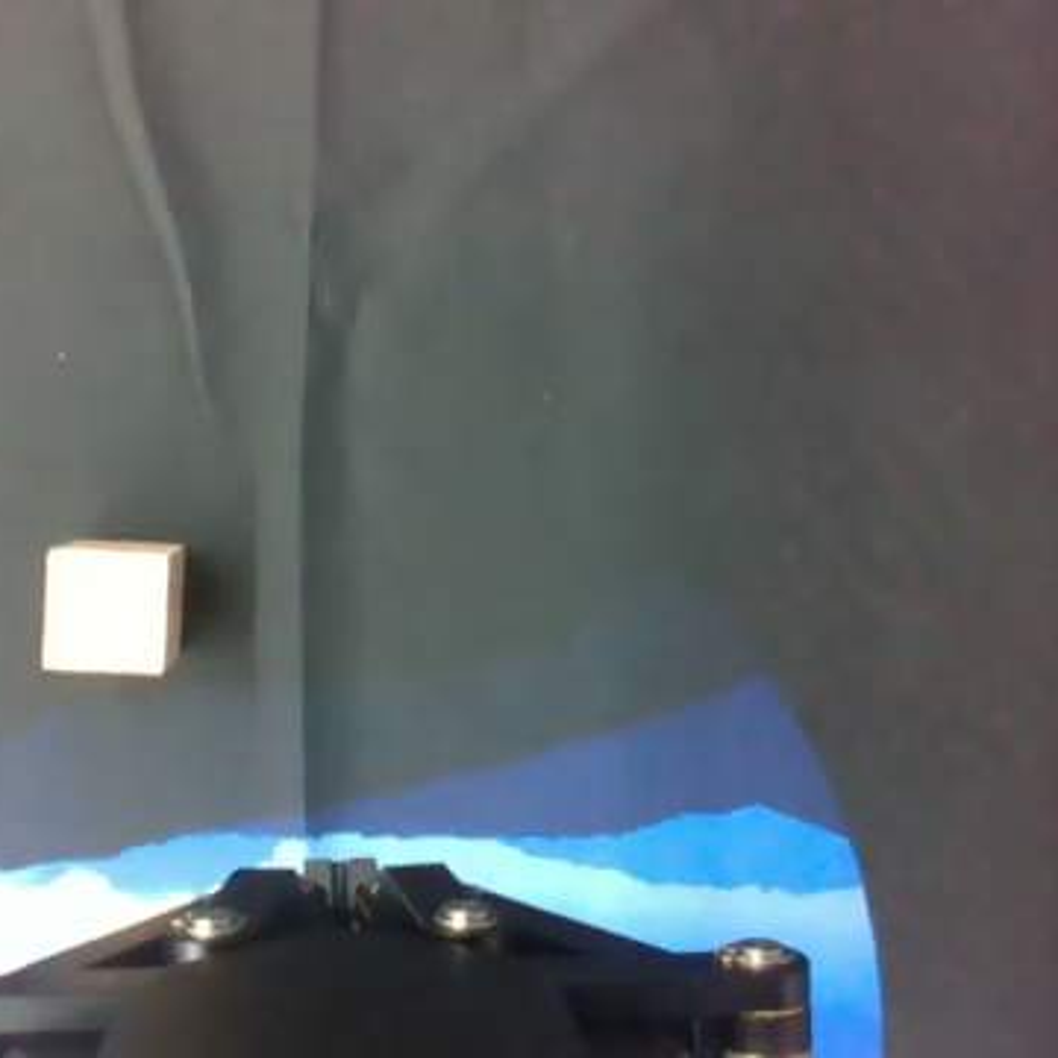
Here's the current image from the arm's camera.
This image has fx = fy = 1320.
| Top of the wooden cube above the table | 29 millimetres. |
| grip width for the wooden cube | 33 millimetres. |
